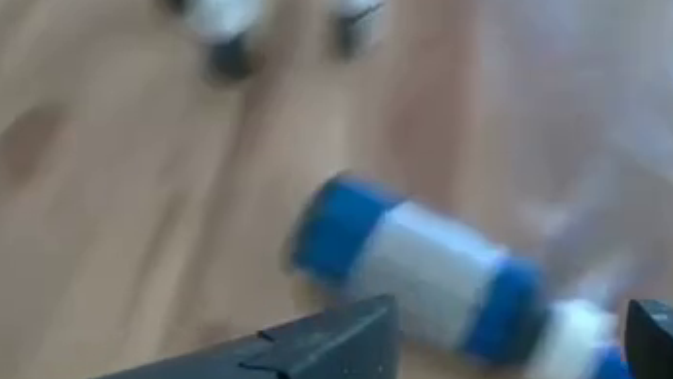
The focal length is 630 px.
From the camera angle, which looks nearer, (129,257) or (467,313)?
(467,313)

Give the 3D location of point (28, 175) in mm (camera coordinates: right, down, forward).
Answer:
(-102, -4, 238)

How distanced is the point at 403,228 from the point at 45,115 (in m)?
0.142

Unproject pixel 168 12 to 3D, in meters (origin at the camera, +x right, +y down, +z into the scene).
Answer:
(-0.067, -0.073, 0.282)

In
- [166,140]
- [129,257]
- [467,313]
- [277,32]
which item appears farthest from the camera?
[277,32]

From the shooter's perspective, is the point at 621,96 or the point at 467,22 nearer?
the point at 621,96

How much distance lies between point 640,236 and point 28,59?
24.3 cm

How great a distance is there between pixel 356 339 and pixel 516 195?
0.167 meters

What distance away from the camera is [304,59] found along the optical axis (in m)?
0.271

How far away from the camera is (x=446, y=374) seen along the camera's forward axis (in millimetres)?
199

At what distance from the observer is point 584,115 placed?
25.9cm

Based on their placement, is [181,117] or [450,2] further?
[450,2]

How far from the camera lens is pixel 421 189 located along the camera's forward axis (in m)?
0.237

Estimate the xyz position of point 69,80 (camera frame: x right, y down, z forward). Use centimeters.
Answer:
(-9.8, -4.0, 26.1)

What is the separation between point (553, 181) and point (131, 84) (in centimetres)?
16.7

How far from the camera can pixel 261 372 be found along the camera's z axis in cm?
6.5

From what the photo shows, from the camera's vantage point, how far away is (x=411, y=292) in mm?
188

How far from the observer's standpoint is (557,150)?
249 millimetres

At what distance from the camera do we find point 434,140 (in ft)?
0.820

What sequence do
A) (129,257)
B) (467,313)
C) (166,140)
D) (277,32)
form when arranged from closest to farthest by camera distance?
1. (467,313)
2. (129,257)
3. (166,140)
4. (277,32)

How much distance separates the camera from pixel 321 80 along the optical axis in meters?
0.265

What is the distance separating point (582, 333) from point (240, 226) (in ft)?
0.394

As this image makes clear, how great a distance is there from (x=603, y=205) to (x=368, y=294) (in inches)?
4.17
